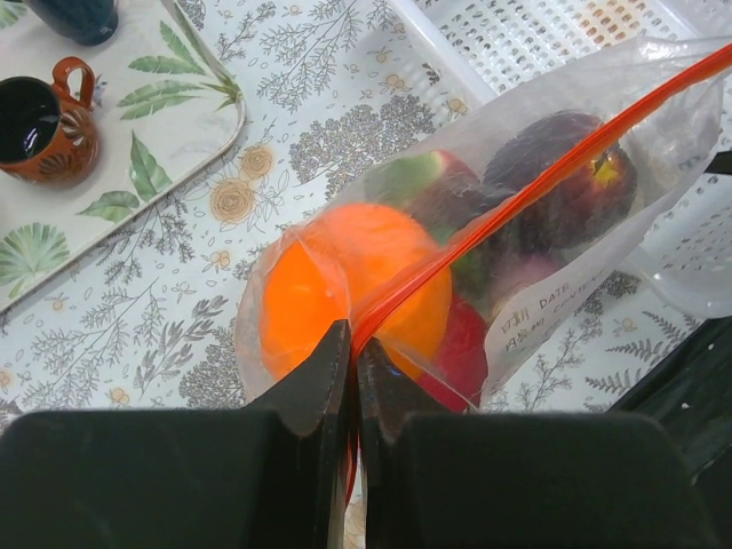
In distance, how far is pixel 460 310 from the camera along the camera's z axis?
16.0 centimetres

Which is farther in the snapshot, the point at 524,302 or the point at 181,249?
the point at 181,249

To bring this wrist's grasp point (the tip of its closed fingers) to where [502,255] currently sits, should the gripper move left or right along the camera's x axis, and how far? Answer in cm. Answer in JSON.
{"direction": "right", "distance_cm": 5.5}

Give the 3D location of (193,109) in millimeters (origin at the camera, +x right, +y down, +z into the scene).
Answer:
(-147, -153, 402)

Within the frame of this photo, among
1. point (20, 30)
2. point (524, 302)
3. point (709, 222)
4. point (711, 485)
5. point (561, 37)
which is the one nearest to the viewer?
point (524, 302)

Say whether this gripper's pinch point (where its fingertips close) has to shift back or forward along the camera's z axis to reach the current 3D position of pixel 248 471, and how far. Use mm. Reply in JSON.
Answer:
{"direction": "back", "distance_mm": 119}

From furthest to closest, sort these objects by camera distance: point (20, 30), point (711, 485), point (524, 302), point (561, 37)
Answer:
point (20, 30)
point (561, 37)
point (711, 485)
point (524, 302)

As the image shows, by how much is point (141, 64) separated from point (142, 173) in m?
0.106

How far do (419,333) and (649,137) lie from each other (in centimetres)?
13.0

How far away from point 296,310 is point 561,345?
0.900ft

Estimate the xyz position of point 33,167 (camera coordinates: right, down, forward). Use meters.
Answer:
(-0.252, -0.087, 0.345)

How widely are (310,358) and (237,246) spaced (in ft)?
0.974

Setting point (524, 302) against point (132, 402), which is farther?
point (132, 402)

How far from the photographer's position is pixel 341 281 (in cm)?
15.6

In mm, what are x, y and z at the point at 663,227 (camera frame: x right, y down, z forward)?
(251, -42, 362)

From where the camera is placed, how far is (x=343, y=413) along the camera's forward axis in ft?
0.292

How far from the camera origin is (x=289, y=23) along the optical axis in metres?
0.412

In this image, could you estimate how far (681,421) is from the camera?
34.4cm

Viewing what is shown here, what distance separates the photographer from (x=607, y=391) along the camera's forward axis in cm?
35.0

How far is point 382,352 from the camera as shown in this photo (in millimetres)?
113

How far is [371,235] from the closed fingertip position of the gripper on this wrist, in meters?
0.041

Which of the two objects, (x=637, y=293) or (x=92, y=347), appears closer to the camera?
(x=637, y=293)

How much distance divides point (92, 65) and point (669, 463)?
1.685 ft

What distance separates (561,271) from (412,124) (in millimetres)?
268

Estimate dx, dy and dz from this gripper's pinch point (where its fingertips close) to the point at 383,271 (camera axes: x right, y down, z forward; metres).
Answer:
(0.011, -0.020, 0.005)

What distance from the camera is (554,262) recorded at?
0.171 m

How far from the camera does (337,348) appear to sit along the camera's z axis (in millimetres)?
115
